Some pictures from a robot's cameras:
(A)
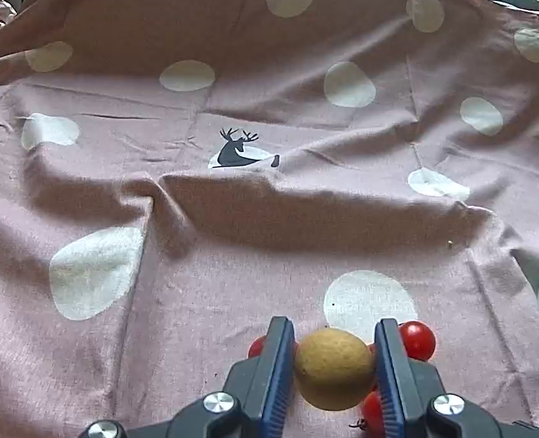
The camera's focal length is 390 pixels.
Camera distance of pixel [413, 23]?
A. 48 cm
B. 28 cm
A. 48 cm
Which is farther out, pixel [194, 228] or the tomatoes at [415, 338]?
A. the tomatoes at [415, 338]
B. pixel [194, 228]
B. pixel [194, 228]
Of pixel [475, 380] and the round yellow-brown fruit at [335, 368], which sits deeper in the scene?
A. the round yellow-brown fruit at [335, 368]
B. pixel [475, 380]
B. pixel [475, 380]
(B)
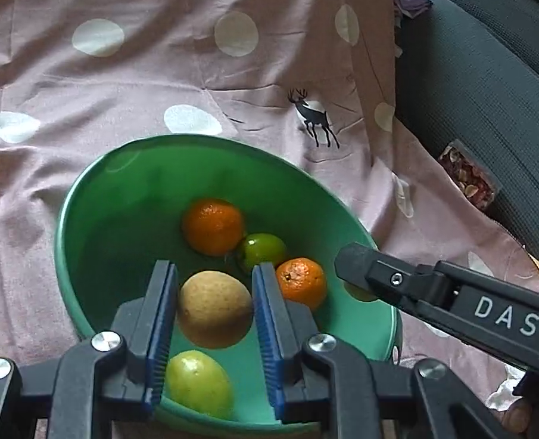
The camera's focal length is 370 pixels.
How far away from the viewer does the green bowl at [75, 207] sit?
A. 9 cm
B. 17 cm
B. 17 cm
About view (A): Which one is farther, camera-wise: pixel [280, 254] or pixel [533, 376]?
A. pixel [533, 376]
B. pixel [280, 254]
B. pixel [280, 254]
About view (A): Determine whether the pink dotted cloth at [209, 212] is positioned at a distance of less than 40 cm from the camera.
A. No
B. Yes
B. Yes
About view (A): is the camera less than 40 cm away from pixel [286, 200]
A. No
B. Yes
B. Yes
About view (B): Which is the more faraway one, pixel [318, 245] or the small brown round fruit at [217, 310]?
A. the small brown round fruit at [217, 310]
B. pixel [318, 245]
B. pixel [318, 245]
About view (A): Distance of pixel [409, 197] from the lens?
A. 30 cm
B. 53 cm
A. 30 cm
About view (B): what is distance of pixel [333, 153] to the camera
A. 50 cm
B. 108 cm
A. 50 cm
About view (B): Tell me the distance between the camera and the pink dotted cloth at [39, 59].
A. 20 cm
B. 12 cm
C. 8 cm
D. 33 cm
D. 33 cm
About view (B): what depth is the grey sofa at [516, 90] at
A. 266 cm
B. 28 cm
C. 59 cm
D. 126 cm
C. 59 cm
